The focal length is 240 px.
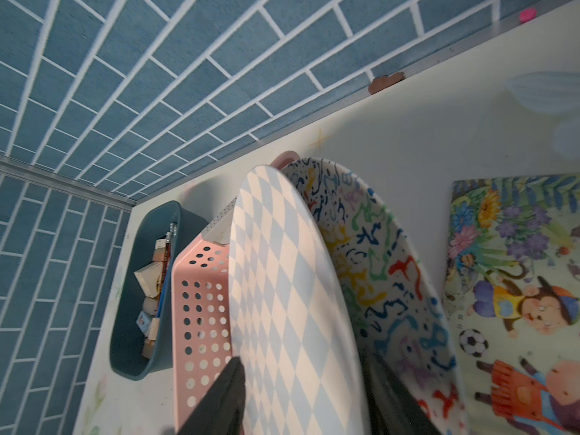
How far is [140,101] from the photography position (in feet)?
1.312

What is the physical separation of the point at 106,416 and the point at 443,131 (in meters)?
0.740

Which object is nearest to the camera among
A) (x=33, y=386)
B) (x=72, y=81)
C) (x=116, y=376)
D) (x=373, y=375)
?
(x=373, y=375)

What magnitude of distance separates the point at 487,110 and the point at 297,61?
20.9cm

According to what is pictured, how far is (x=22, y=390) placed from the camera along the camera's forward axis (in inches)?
22.52

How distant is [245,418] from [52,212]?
0.762 meters

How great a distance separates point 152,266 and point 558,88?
55.9 centimetres

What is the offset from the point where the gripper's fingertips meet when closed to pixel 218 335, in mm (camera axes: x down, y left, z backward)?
(86, 93, -212)

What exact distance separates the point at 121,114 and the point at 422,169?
0.476 metres

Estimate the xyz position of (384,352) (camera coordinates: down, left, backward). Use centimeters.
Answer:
(6.9, -5.2, -13.0)

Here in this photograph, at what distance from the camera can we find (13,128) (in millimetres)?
485

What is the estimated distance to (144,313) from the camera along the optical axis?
0.430 m

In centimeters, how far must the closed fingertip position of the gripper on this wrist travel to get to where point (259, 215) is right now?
9.7

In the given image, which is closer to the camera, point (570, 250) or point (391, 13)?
point (570, 250)

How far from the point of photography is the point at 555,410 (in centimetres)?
13.5

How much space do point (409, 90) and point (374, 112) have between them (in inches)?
1.63

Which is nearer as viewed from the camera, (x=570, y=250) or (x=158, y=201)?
(x=570, y=250)

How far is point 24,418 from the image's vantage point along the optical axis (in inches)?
22.32

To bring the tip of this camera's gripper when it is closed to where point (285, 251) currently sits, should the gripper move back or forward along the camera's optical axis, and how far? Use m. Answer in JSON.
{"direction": "forward", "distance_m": 0.038}

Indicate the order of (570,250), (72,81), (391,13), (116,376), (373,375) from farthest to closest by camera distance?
(116,376) → (72,81) → (391,13) → (570,250) → (373,375)

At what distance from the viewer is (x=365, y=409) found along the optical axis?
71mm

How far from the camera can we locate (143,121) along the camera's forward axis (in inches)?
17.40

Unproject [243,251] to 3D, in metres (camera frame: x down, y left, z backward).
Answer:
(0.028, 0.039, -0.208)

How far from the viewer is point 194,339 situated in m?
0.282

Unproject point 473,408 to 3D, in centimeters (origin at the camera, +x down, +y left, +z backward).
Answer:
(12.1, -12.5, -15.7)

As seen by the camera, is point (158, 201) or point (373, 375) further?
point (158, 201)

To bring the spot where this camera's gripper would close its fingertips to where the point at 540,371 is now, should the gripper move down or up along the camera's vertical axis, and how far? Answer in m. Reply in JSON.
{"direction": "down", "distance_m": 0.036}
